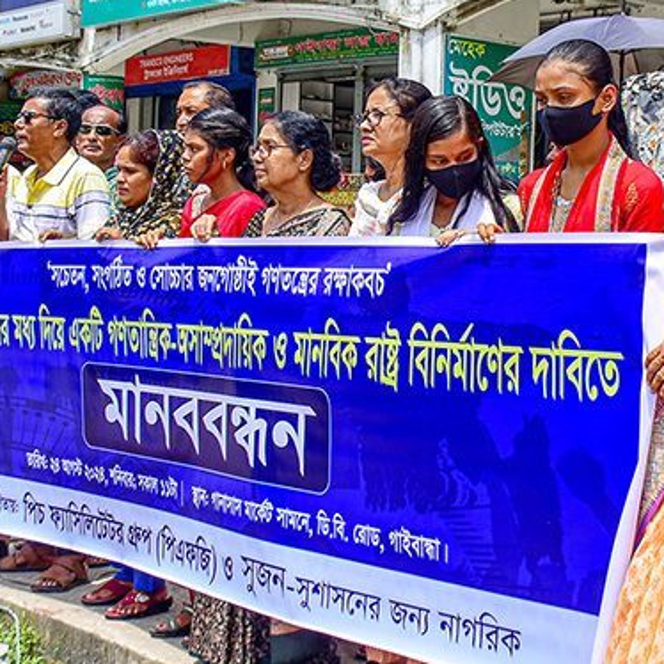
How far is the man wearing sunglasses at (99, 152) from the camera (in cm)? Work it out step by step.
Endpoints: (100, 103), (114, 194)
Physical size: about 38.0 cm
Apparent size = sqrt((114 - 100)^2 + (194 - 103)^2) = 92 px
Focal length: about 1310 px
Depth = focal length * physical size / apparent size = 1310 * 38.0 / 92 = 541.1 cm
